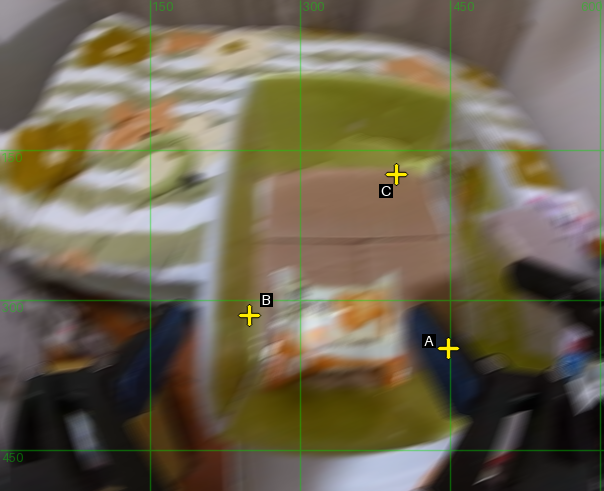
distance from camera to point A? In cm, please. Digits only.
8.0
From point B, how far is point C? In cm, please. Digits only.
26.0
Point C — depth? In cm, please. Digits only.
35.0
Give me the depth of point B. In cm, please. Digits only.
24.0
